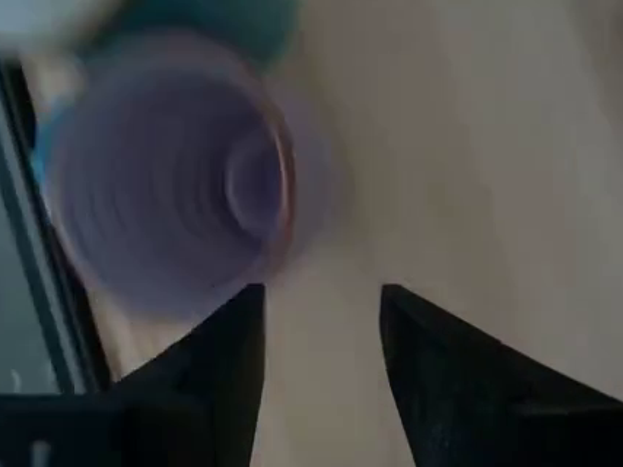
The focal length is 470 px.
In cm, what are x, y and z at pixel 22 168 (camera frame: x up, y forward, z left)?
(6.4, 45.0, 28.6)

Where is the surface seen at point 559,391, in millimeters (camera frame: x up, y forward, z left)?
(-21, 63, -32)

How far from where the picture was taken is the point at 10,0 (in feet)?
0.41

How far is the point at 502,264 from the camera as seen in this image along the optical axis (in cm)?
25.2

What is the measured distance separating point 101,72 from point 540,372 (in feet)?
0.44

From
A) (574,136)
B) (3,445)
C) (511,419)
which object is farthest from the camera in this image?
(574,136)

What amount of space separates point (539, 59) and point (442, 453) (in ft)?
0.80

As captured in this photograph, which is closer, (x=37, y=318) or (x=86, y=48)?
(x=86, y=48)

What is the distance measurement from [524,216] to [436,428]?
20.4 cm

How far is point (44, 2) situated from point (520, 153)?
0.723 ft

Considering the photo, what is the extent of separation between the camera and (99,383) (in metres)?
0.45

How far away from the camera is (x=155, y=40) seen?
14.1 centimetres

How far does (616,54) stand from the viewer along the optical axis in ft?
1.01

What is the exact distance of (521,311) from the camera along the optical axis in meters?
0.26

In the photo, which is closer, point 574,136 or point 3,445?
point 3,445

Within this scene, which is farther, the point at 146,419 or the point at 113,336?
the point at 113,336

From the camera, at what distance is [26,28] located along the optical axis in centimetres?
12.4

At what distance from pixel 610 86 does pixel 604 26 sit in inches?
1.51

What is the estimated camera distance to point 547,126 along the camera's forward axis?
261 mm

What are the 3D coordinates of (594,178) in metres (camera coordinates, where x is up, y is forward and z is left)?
(0.032, 0.285, -0.167)

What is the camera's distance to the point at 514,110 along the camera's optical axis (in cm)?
24.7

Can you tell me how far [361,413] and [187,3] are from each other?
0.20 m

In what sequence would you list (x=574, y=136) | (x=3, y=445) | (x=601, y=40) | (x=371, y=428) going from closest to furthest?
(x=3, y=445) → (x=371, y=428) → (x=574, y=136) → (x=601, y=40)
